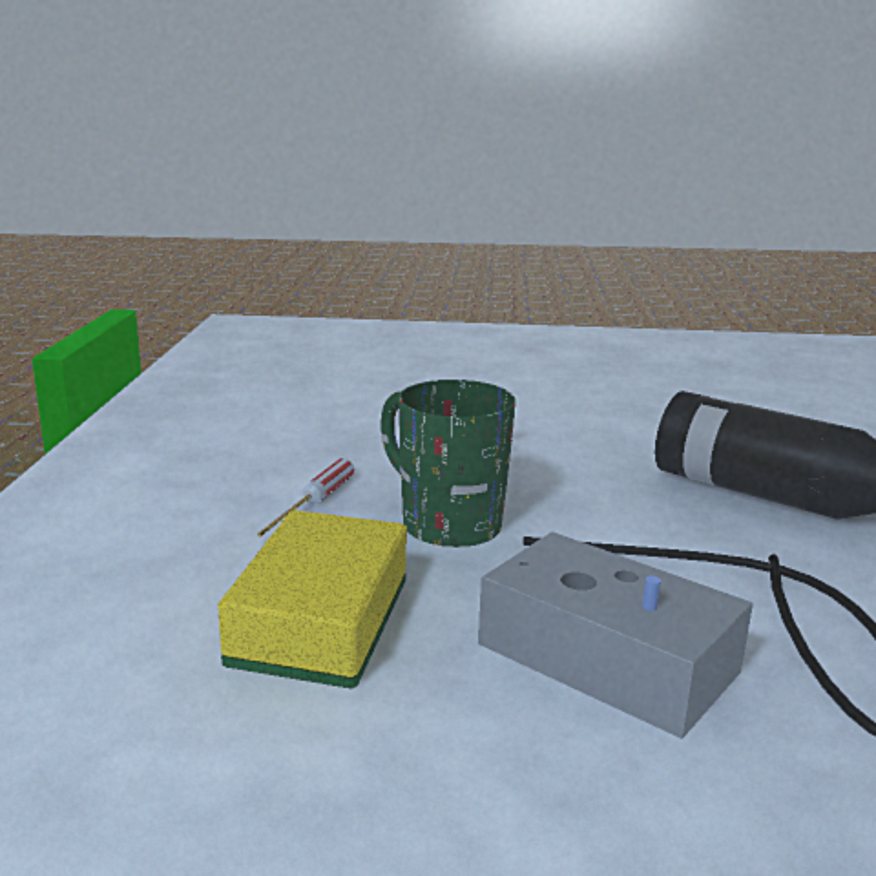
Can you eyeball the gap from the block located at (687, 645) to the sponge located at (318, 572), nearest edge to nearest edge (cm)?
5.0
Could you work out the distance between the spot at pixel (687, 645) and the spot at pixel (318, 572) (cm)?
18.1
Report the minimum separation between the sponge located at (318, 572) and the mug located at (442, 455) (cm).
4.5
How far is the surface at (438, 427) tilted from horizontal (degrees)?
89
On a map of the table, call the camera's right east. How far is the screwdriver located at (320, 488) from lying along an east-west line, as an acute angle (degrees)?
68
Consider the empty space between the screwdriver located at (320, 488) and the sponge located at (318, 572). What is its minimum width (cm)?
3.1
